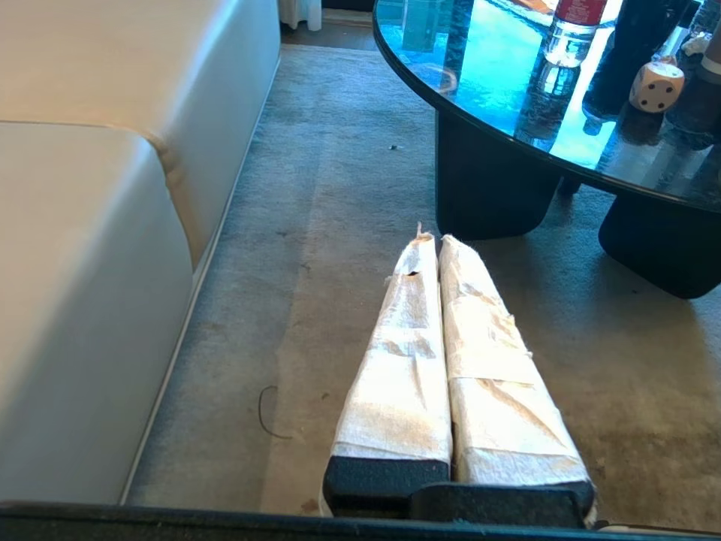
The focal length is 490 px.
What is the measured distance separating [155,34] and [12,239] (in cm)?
41.8

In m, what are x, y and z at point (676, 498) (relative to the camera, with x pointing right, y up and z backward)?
(0.482, -0.348, -0.700)

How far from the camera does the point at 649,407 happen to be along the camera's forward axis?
31.55 inches

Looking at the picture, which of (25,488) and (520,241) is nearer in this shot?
(25,488)

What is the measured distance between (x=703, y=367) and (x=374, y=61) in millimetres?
1310

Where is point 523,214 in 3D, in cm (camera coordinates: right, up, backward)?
(34.8, 11.9, -101.7)

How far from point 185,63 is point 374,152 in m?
0.658

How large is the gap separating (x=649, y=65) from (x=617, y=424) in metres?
0.554

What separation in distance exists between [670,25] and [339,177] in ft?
2.402

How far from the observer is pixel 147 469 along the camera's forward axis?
714mm

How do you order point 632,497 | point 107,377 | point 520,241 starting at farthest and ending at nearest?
1. point 520,241
2. point 632,497
3. point 107,377

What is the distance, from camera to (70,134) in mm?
551

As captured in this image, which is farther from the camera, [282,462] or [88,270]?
[282,462]

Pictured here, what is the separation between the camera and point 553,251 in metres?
1.050

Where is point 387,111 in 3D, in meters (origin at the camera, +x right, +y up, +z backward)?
(0.081, 0.461, -1.414)

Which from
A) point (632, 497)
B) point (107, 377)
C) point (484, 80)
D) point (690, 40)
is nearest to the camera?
point (107, 377)

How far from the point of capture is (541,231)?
109.0cm

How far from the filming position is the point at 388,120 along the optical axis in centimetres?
138.4

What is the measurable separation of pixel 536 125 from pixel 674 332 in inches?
23.54

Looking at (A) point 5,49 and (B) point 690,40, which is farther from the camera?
(B) point 690,40

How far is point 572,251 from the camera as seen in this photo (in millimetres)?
1053

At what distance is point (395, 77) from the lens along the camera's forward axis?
61.20 inches

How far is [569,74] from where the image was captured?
2.243 feet
